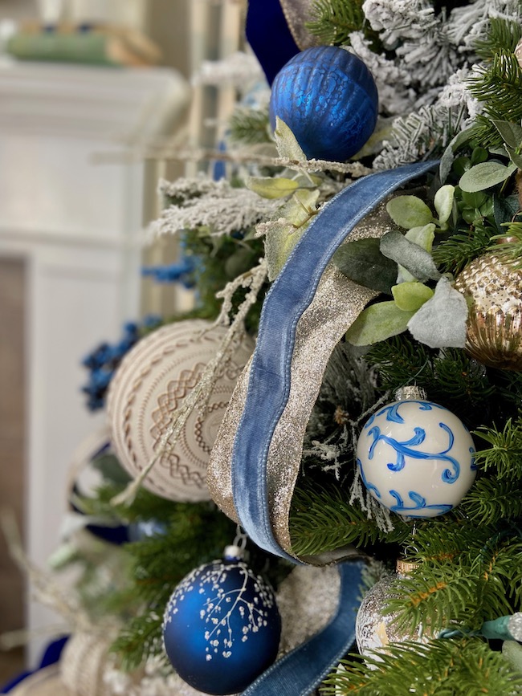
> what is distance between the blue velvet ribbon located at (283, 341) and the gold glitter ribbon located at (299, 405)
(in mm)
About 46 mm apart.
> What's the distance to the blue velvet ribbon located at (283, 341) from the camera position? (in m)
Its depth is about 0.710 m.
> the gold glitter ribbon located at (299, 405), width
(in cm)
Probably around 5.4 cm.
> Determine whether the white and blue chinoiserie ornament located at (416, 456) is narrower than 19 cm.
yes
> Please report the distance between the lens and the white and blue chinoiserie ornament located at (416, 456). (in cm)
Around 70.3 cm.
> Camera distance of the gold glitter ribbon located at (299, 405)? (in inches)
Approximately 28.3 in.
